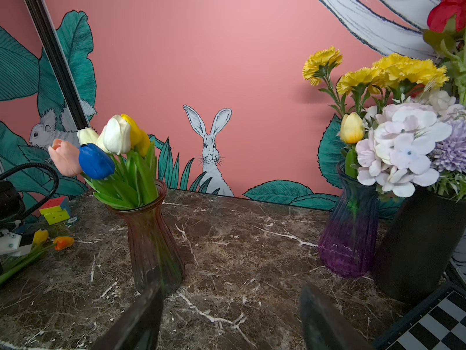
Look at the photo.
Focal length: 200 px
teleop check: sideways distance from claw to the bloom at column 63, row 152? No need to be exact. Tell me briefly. Maybe 20 centimetres left.
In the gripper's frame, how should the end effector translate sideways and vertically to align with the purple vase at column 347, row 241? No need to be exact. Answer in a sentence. The sideways and vertical offset from the gripper's axis to the purple vase at column 347, row 241 is 24 centimetres right and 19 centimetres down.
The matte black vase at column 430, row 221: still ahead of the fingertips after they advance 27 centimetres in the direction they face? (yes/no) No.
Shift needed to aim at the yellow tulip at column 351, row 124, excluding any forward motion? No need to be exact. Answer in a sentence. 19 centimetres right and 2 centimetres up should do it.
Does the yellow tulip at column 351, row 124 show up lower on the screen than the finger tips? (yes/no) No.
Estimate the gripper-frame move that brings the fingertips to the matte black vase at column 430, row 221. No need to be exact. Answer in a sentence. Using the gripper's own axes, the move from the fingertips to the matte black vase at column 430, row 221 is 31 centimetres right, 10 centimetres down and 19 centimetres forward.
